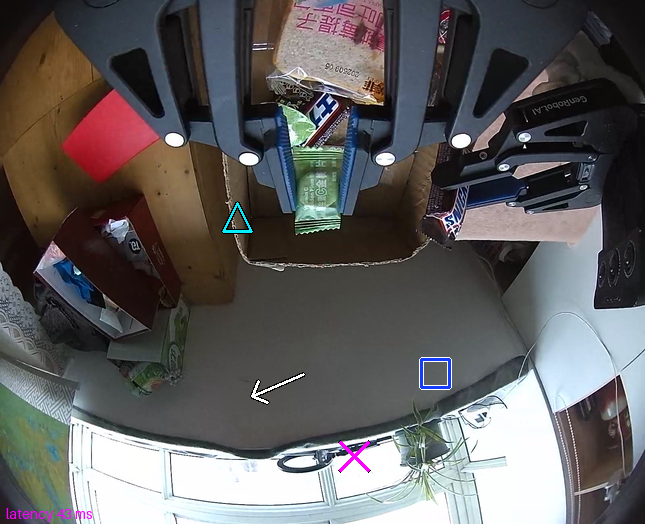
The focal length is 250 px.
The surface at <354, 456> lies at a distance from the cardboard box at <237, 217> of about 135 cm.
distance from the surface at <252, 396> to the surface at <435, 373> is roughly 49 cm
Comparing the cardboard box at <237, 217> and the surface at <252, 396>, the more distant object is the surface at <252, 396>.
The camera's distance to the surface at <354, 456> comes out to 103 cm.
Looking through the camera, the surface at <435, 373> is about 59 cm away.
